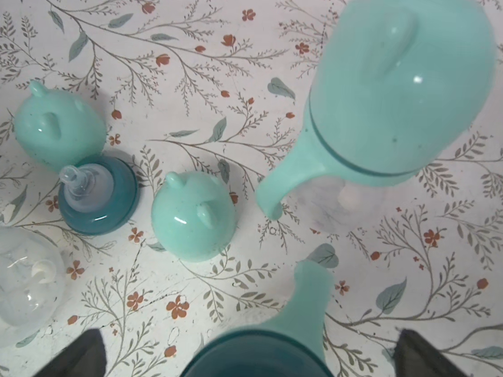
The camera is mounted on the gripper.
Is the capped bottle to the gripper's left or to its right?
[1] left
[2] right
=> 2
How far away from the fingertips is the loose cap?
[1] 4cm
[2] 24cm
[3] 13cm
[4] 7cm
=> 2
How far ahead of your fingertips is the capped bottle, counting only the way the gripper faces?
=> 4cm.
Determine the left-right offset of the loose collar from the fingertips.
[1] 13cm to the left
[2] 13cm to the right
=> 1
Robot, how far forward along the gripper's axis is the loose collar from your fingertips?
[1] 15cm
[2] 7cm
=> 1
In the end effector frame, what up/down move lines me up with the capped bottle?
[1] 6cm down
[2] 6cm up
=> 2
